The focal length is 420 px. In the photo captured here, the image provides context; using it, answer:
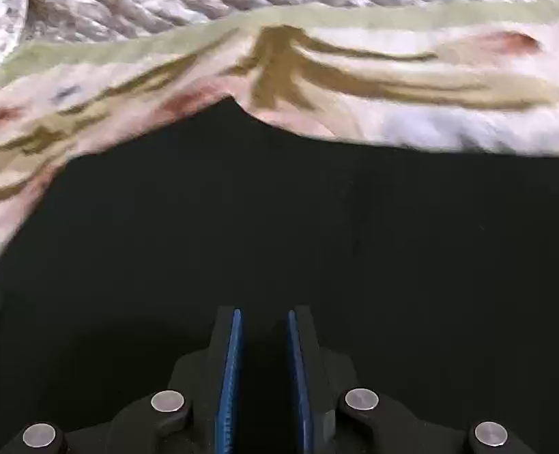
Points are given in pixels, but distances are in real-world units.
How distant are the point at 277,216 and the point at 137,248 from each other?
6.5cm

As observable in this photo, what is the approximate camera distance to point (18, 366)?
155 mm

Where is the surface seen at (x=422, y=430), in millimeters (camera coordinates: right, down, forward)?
(27, 38, 69)

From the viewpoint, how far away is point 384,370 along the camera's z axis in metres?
0.13

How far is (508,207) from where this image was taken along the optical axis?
16.3cm

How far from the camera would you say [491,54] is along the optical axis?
274 millimetres

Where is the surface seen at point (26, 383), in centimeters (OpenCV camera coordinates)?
(-10.8, 6.9, 14.9)

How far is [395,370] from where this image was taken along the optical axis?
13.3 cm

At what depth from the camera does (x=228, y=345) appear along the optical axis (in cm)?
9.9

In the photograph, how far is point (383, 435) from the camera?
0.07 meters

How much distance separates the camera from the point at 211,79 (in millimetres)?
303

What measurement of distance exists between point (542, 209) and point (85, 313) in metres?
0.20

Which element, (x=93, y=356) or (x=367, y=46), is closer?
(x=93, y=356)

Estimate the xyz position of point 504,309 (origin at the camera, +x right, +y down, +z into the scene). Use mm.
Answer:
(82, 31, 137)

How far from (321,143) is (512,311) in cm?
12.2

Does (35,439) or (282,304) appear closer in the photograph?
(35,439)

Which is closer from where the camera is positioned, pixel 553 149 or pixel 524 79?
pixel 553 149

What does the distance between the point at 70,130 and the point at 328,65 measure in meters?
0.22

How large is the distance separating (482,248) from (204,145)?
148 millimetres

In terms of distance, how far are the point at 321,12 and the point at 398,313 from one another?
0.34 metres

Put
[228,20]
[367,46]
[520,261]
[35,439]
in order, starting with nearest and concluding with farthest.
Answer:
[35,439] < [520,261] < [367,46] < [228,20]

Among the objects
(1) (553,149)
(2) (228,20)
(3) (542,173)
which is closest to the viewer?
(3) (542,173)

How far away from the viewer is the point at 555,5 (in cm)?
30.9
